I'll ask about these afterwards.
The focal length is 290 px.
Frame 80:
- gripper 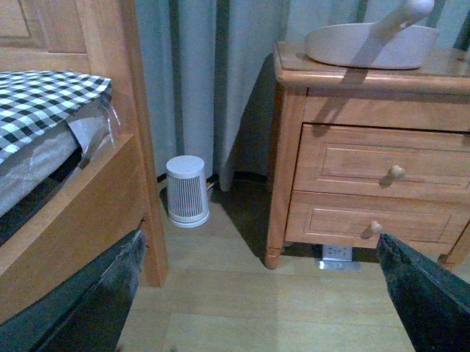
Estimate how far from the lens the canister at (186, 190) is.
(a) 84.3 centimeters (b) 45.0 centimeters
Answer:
a
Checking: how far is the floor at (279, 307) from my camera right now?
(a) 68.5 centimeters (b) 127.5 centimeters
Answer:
a
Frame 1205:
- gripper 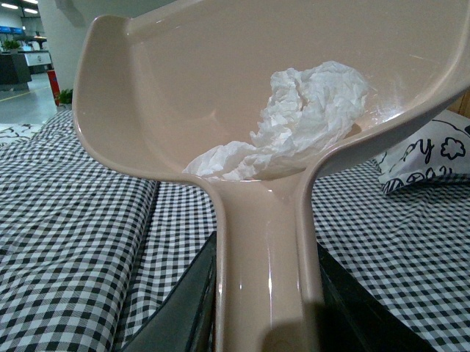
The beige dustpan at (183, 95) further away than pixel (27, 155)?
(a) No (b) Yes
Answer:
a
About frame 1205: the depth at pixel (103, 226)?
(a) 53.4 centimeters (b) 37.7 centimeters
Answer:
a
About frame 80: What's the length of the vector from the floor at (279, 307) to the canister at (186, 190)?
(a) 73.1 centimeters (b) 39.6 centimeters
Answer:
b
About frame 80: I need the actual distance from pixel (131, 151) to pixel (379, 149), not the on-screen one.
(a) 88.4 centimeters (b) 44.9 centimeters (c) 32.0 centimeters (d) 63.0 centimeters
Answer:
b
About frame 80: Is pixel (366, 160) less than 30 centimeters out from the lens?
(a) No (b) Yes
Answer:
a
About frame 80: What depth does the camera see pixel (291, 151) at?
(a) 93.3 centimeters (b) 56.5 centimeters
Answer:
b
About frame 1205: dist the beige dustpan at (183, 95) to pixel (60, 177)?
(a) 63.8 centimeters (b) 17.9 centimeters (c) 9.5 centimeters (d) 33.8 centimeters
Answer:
a
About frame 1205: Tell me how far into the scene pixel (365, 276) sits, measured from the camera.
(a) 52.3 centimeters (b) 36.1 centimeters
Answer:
a
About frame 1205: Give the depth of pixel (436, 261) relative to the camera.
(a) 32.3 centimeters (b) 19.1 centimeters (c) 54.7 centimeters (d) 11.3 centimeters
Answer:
c
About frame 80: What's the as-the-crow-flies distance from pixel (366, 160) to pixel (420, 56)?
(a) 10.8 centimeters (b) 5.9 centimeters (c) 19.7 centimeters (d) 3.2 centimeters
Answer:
c
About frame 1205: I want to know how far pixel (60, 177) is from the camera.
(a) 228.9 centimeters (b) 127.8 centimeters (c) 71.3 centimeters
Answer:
c
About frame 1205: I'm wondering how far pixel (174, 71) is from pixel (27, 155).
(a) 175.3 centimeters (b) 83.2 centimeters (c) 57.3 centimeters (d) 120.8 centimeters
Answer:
b
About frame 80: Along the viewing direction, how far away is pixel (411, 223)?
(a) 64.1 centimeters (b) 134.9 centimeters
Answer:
a
